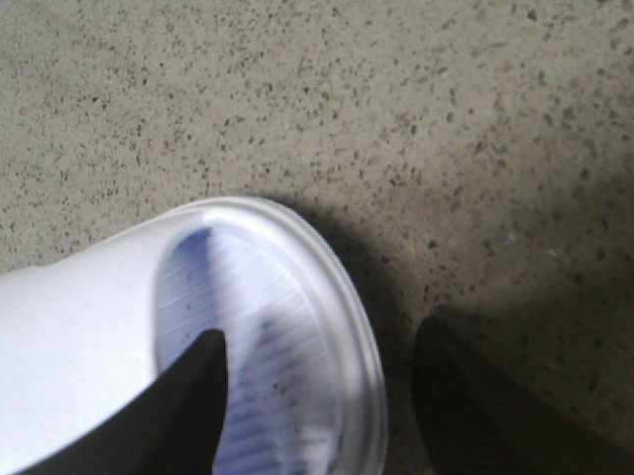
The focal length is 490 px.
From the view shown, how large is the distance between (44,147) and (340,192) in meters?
0.164

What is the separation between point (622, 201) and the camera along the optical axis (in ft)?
0.374

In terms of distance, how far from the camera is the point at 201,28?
0.199m

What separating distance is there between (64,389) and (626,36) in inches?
6.41

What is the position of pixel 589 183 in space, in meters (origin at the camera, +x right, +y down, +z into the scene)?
(0.065, -0.013, 0.118)

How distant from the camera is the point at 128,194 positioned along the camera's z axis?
201 millimetres

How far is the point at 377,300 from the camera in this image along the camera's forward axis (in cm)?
13.9

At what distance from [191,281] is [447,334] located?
70 mm

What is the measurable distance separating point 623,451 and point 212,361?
0.069 meters

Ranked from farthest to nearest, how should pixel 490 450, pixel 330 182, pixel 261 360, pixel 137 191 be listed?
pixel 137 191 > pixel 330 182 > pixel 261 360 > pixel 490 450

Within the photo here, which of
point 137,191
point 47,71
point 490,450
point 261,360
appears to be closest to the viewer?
point 490,450

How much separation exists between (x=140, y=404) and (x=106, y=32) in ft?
0.672

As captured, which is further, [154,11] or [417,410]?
[154,11]

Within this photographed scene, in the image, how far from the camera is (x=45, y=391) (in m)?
0.126

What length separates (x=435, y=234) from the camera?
0.440 feet

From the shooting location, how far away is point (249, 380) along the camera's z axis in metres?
0.131

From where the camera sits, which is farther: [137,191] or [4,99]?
[4,99]

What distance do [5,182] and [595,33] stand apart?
0.258m

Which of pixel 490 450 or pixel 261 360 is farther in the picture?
pixel 261 360

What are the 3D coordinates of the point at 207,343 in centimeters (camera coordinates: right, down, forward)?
(-2.3, 2.2, 10.4)

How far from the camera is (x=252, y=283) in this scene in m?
0.134

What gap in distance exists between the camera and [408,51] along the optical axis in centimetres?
15.0

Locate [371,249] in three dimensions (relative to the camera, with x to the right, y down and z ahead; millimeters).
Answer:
(16, 3, 142)
